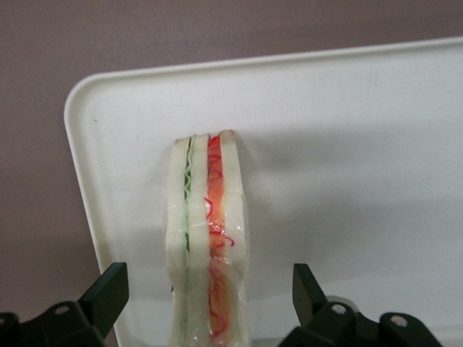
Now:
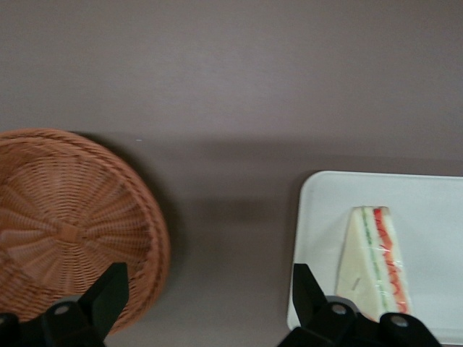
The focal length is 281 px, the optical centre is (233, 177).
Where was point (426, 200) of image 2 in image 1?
[303, 109]
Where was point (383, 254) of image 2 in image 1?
[206, 214]
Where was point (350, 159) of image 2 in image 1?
[147, 52]
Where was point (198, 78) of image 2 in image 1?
out of view
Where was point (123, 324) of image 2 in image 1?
out of view
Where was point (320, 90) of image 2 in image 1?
out of view
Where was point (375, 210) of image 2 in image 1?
[211, 139]
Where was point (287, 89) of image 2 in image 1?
out of view
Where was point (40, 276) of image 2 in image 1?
out of view
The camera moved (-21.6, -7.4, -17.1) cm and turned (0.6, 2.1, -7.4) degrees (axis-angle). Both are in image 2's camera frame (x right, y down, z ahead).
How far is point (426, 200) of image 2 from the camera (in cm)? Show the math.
Same point in image 1: (303, 109)
Lens distortion: small
Corrected for the turn = (303, 109) rotated by (-0.6, -2.1, 7.4) degrees = (300, 121)
Disparity in x = 300 − 426 = -126 px
Pixels from centre = 300 − 233 = 67 px
Depth = (focal length × move right − pixels from centre × move ahead) / disparity = (281 × (-21.6) − 67 × (-17.1)) / (-126) = (-6069.6 − (-1145.7)) / (-126) = -4923.9 / (-126) = 39.1 cm
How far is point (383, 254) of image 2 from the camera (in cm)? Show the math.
Same point in image 1: (206, 214)
Lens distortion: small
Corrected for the turn = (206, 214) rotated by (-0.6, -2.1, 7.4) degrees = (191, 213)
Disparity in x = 191 − 383 = -192 px
Pixels from centre = 191 − 233 = -42 px
Depth = (focal length × move right − pixels from centre × move ahead) / disparity = (281 × (-21.6) − (-42) × (-17.1)) / (-192) = (-6069.6 − 718.2) / (-192) = -6787.8 / (-192) = 35.4 cm
